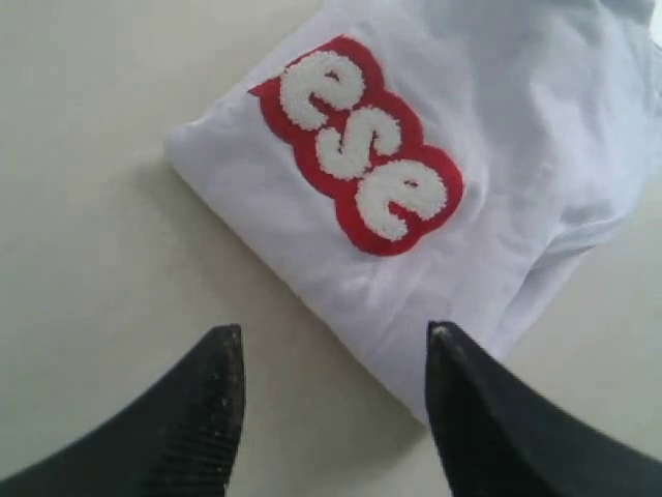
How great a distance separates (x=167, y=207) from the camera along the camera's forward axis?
0.994 ft

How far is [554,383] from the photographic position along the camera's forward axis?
1.049 ft

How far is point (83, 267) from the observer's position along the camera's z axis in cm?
28.6

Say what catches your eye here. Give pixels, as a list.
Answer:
- logo (363, 146)

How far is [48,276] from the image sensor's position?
281 millimetres

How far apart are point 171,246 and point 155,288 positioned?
0.082 ft

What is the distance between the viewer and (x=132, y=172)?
30.5 cm

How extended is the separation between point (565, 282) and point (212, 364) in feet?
0.991

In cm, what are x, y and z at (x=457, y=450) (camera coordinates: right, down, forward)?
(2.4, 4.3, 9.8)

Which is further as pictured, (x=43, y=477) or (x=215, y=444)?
(x=215, y=444)

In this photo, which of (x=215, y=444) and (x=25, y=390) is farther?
(x=25, y=390)

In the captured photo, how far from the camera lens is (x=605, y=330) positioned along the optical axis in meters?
0.336

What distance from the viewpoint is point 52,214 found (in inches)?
11.42

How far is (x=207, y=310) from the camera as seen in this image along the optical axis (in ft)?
0.958

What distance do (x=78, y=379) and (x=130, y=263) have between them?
6.6 centimetres

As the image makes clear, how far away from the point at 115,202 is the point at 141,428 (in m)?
0.246

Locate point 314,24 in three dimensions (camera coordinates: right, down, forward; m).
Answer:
(-0.009, -0.135, 0.344)

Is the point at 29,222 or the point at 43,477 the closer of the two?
the point at 43,477
